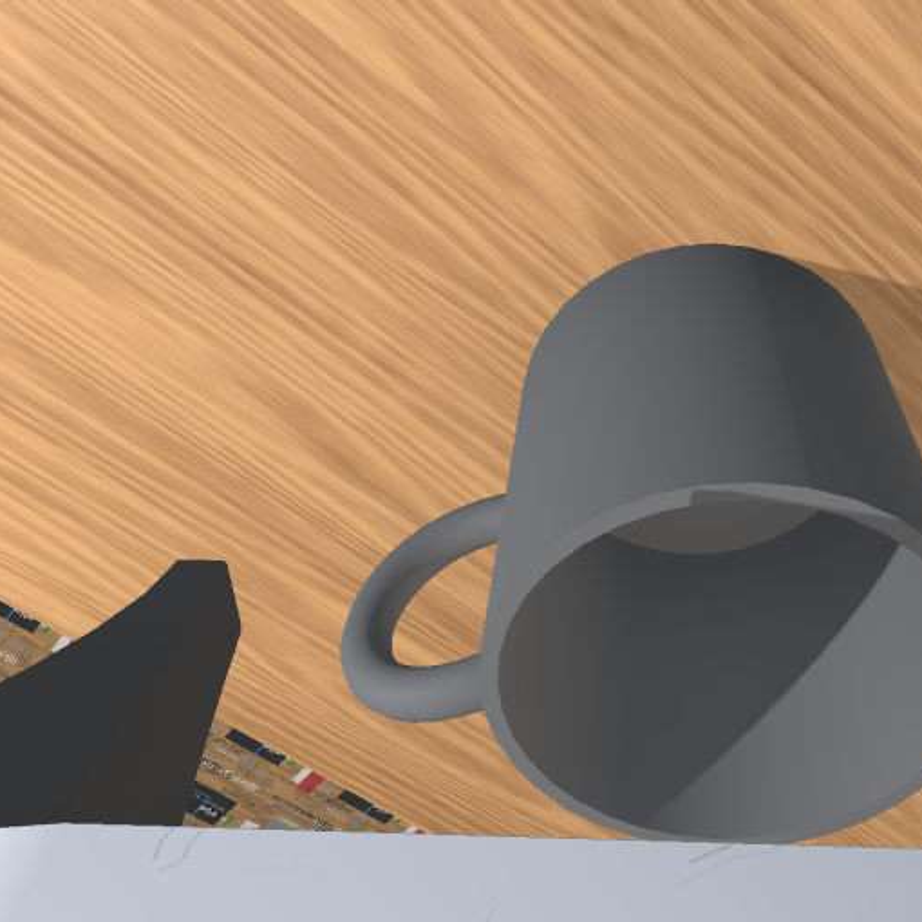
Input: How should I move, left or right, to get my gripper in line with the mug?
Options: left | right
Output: right
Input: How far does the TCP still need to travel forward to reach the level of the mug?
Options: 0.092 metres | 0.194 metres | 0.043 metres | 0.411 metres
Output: 0.092 metres
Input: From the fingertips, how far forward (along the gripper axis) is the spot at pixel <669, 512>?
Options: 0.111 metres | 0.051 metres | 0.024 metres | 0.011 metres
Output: 0.111 metres
